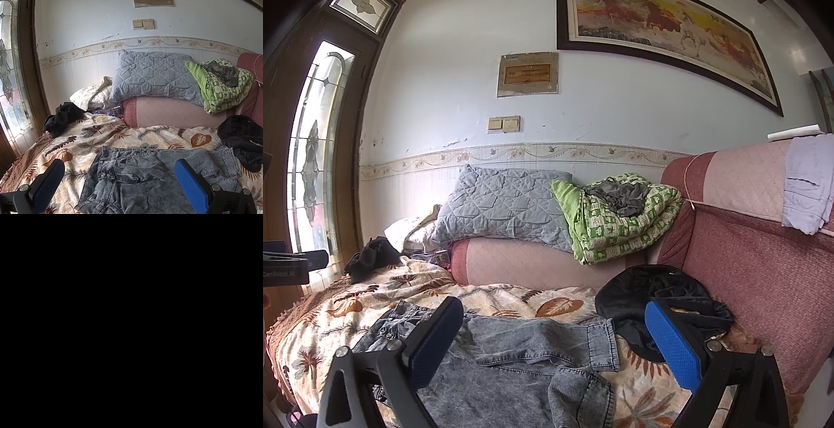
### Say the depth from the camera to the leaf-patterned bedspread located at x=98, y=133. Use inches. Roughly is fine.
28 inches

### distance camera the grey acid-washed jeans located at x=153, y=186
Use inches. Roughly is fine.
14 inches

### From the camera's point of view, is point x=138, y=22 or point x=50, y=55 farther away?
point x=50, y=55

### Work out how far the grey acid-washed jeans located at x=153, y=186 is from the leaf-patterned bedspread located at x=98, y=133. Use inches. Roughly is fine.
18 inches

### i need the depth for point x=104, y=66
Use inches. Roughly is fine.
41 inches

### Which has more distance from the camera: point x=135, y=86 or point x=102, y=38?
point x=102, y=38

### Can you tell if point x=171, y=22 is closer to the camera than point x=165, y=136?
no

